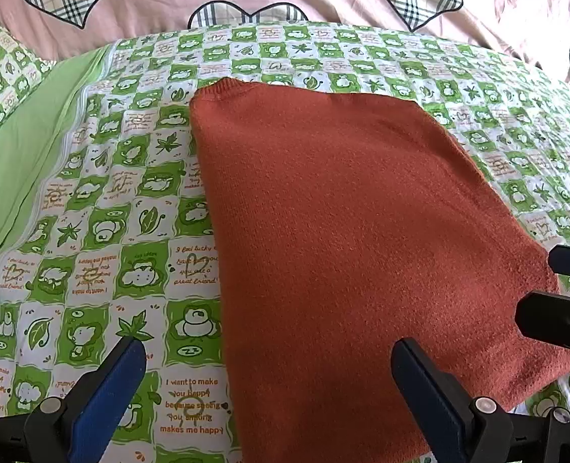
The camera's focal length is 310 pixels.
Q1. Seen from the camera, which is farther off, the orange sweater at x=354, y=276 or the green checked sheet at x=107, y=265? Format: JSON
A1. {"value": "green checked sheet"}

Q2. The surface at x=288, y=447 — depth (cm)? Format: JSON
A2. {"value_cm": 12.3}

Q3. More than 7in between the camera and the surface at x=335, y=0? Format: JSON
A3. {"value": true}

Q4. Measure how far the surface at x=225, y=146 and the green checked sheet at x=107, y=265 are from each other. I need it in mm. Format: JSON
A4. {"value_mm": 137}

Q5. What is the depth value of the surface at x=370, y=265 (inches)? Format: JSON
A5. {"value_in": 7.1}

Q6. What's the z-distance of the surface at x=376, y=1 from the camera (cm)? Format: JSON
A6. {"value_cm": 43.6}

